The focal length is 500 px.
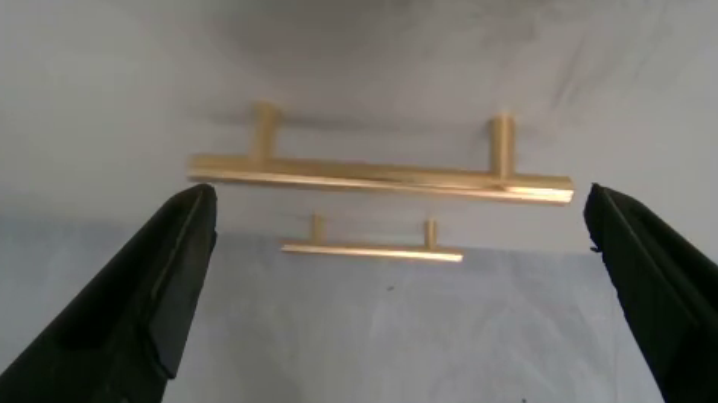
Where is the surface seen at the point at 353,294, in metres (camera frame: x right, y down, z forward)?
(-0.006, 0.114, 0.605)

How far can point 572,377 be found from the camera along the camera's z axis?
1.915 ft

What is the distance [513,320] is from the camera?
23.52 inches

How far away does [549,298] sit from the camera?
601 millimetres

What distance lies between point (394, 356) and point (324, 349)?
0.084 metres

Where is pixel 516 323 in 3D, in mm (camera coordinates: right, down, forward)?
(191, 148, 597)

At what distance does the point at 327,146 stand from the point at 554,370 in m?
0.446

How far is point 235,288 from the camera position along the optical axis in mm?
606

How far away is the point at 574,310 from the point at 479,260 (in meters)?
0.129

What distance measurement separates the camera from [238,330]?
0.596 metres

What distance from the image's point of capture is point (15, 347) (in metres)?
0.595

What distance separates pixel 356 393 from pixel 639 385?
33.6cm

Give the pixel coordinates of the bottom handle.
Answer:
(371,250)

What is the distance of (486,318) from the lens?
0.599m

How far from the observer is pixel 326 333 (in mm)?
596
